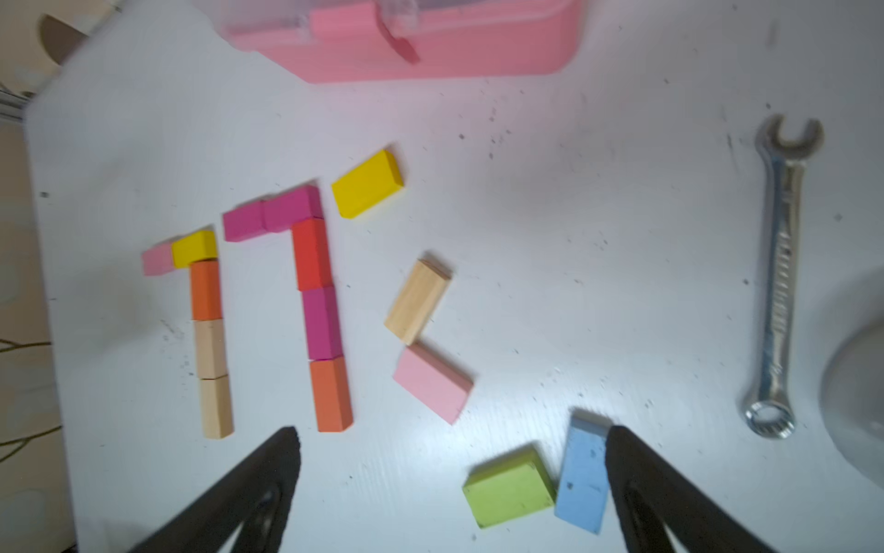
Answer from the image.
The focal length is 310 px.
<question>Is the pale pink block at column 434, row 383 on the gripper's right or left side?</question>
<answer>Should be left.</answer>
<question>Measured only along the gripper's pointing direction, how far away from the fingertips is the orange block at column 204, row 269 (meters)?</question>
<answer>Roughly 0.241 meters.</answer>
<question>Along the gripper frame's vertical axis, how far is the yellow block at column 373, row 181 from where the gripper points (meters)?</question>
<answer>Go 0.037 meters up.</answer>
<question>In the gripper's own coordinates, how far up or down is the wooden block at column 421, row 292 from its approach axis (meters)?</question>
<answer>Move the gripper 0.034 meters down.</answer>
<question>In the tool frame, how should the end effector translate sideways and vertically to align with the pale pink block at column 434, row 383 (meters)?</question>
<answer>It's 0.011 meters left and 0.092 meters down.</answer>
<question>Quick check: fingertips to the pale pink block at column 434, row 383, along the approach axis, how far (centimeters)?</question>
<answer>About 11.8 centimeters, forward only.</answer>
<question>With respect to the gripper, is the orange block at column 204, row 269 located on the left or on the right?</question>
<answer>The answer is left.</answer>
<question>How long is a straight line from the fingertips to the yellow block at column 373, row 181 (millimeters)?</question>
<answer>211 millimeters away.</answer>
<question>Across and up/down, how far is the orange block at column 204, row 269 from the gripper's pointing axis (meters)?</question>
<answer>Move 0.270 meters left and 0.061 meters down.</answer>
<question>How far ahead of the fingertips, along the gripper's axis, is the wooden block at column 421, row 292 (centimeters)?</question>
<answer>I'd say 14.8 centimeters.</answer>
